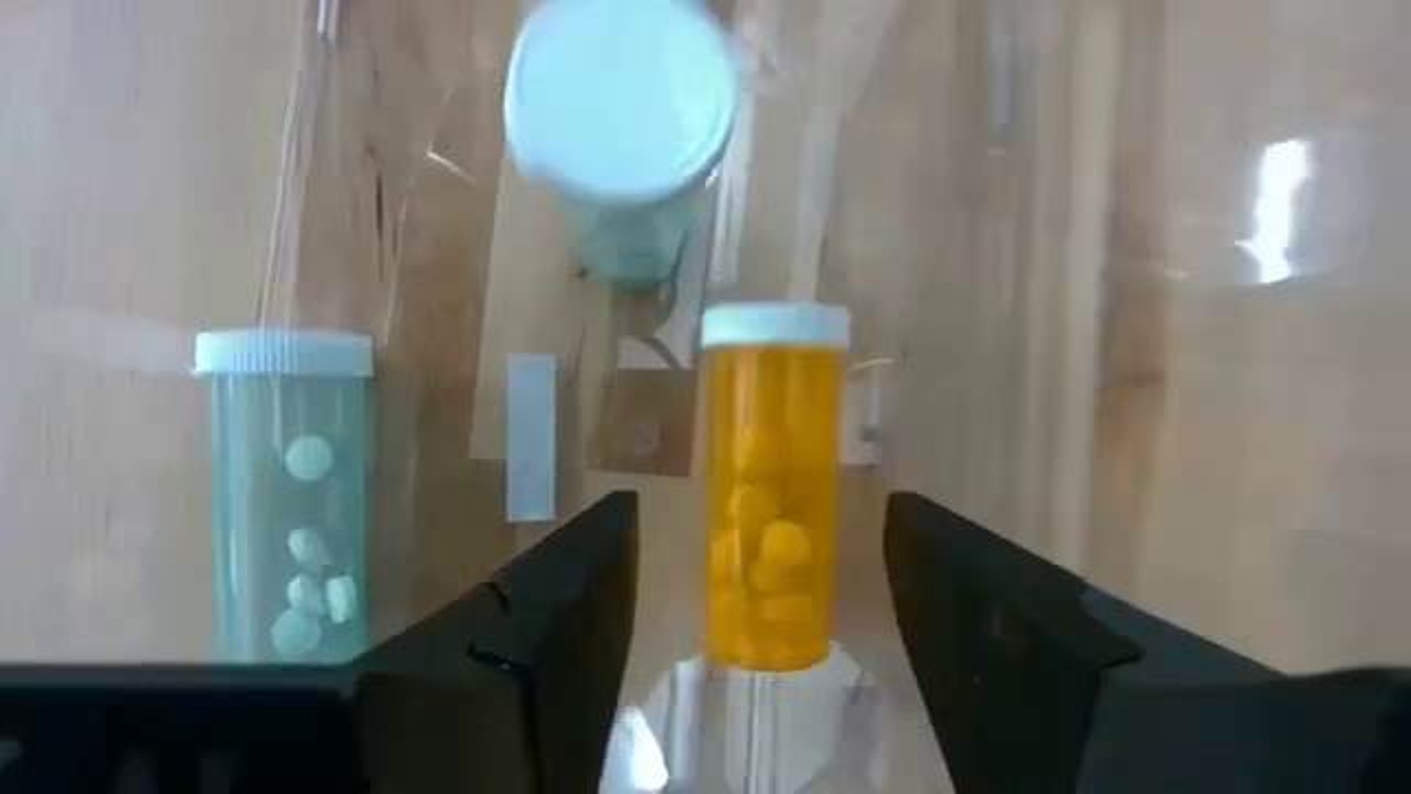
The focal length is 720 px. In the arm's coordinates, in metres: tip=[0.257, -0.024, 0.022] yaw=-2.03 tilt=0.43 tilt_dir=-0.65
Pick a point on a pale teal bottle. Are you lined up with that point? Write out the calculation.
Pale teal bottle: pixel (287, 497)
Spot straight below the gripper: (743, 507)
Gap right in the picture ≈ -0.086 m
Gap up in the picture ≈ 0.003 m
Picture right, in the arm's axes = (cos(yaw), sin(yaw)) = (cos(-2.03), sin(-2.03)) = (-0.443, -0.896)
Picture up, in the arm's axes = (-sin(yaw), cos(yaw)) = (0.896, -0.443)
Move = gap right × picture right + gap up × picture up = -0.086 × (-0.443, -0.896) + 0.003 × (0.896, -0.443) = (0.041, 0.076) m
Goal = tip + move = (0.257, -0.024) + (0.041, 0.076) = (0.298, 0.052) m
Distance to move = √(0.041² + 0.076²) = 0.086 m
Lined up (within 0.02 m)? 0.086 ≥ 0.02, so no
